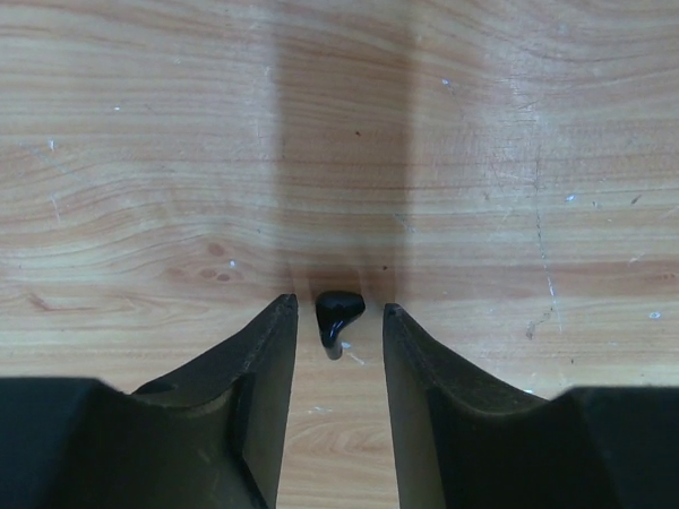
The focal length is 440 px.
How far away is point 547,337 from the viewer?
0.154 m

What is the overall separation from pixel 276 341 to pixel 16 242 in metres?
0.109

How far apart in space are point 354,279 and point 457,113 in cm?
6.1

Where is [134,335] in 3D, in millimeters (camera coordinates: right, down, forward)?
(-80, 31, 171)

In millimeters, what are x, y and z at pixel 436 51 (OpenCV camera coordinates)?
(23, -49, 106)

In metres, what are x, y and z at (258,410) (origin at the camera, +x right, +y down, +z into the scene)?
(-0.015, 0.029, 0.082)

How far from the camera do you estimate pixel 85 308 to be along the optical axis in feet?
0.541

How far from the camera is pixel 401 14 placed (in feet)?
0.336

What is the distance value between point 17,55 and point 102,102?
23 mm

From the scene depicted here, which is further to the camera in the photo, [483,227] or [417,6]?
[483,227]

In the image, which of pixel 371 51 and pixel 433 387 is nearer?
pixel 433 387

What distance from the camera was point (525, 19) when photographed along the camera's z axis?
10.1 cm

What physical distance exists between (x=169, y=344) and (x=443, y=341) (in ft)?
0.343

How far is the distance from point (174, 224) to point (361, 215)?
0.060 meters

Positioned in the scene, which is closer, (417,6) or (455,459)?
(455,459)

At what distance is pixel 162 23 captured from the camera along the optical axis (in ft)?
0.354

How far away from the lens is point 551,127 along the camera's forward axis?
11.4cm

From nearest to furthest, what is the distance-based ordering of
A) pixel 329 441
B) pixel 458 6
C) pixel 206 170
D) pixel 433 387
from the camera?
1. pixel 433 387
2. pixel 458 6
3. pixel 206 170
4. pixel 329 441

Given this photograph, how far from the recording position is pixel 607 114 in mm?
111

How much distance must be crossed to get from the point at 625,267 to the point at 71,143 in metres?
0.170

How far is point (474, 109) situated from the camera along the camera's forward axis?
0.113 metres

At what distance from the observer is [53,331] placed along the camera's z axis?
0.174 meters

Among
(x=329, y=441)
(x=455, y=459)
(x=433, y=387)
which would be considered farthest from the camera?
(x=329, y=441)
